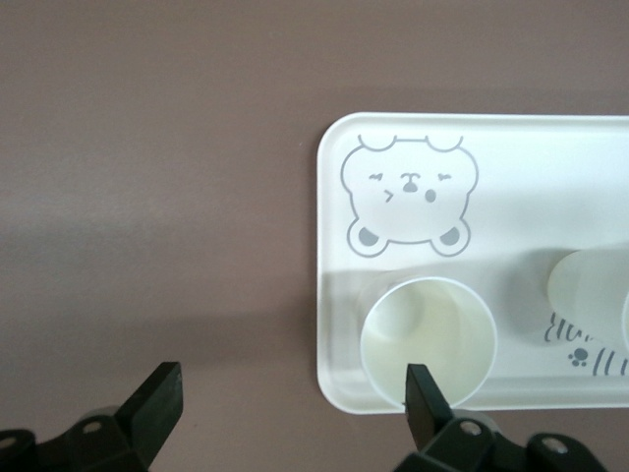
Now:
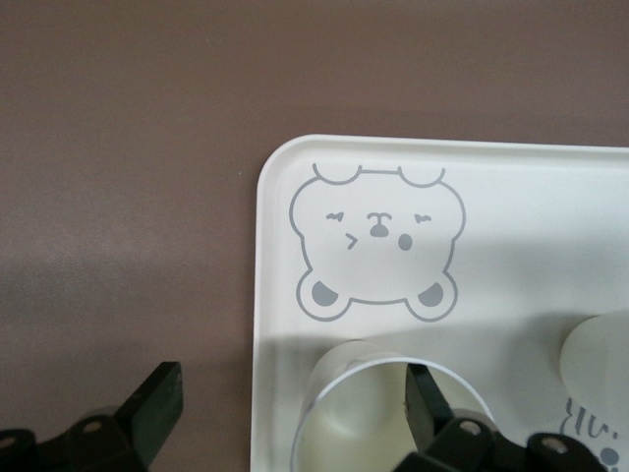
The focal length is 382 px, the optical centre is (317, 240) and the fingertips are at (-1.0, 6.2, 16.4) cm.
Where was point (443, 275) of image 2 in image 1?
[460, 221]
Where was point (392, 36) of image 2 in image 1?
[423, 26]
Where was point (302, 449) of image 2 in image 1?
[354, 351]
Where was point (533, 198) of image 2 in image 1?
[533, 158]
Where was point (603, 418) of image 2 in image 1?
[579, 325]
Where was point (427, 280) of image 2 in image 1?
[447, 225]
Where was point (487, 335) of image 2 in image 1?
[493, 266]
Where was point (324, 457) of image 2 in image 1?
[369, 356]
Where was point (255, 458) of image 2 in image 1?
[319, 360]
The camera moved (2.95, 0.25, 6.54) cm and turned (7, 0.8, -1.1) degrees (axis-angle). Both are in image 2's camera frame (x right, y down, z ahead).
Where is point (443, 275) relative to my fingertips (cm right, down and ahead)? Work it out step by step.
Match in image 1: (460, 221)
Lens distortion: small
Without the rotation = (460, 221) rotated by (-7, -0.8, 1.1) degrees = (454, 270)
Disparity in x = 454 - 443 = 11 px
Pixels from centre = 454 - 317 = 137 px
Depth = (focal length × move right - pixels from centre × move ahead) / disparity = (382 × 2.95 - 137 × 6.54) / 11 = (1126.9 - 895.98) / 11 = 230.92 / 11 = 21.0 cm
Right of the camera = (x - centre x) × depth / focal length = (443 - 317) × 21.0 / 382 = 6.9 cm
Down from the camera = (y - centre y) × depth / focal length = (275 - 240) × 21.0 / 382 = 1.9 cm
Offset = (right, down, depth) - fingertips = (6.9, 1.9, 21.0) - (-1.0, 6.2, 16.4) = (7.9, -4.3, 4.6) cm
Between the fingers? no
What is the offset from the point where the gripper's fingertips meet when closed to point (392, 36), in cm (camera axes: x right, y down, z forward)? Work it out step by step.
Match in image 1: (423, 26)
Lens distortion: small
Without the rotation = (423, 26) rotated by (-7, -0.8, 1.1) degrees = (415, 86)
Disparity in y = 86 - 36 = 50 px
Pixels from centre = 86 - 240 = -154 px
Depth = (focal length × move down - pixels from centre × move ahead) / disparity = (382 × 0.25 - (-154) × 6.54) / 50 = (95.5 - (-1007.16)) / 50 = 1102.66 / 50 = 22.1 cm
Right of the camera = (x - centre x) × depth / focal length = (392 - 317) × 22.1 / 382 = 4.3 cm
Down from the camera = (y - centre y) × depth / focal length = (36 - 240) × 22.1 / 382 = -11.8 cm
Offset = (right, down, depth) - fingertips = (4.3, -11.8, 22.1) - (-1.0, 6.2, 16.4) = (5.3, -18.0, 5.7) cm
Between the fingers? no
